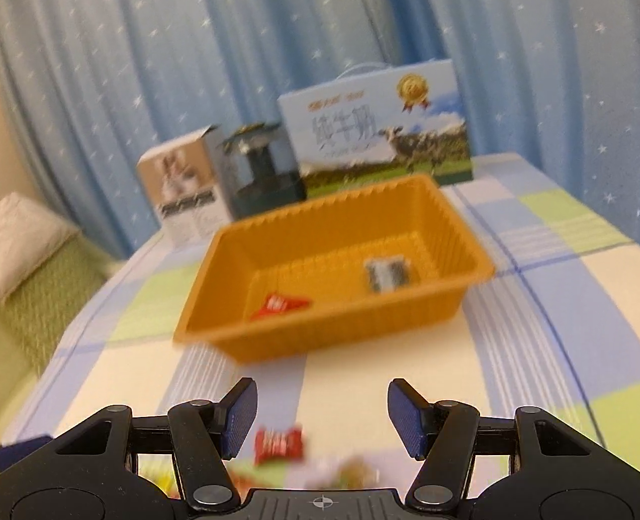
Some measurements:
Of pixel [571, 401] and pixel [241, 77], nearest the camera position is pixel [571, 401].
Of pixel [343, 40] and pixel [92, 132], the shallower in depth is pixel [343, 40].
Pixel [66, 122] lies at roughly 1128mm from the camera.
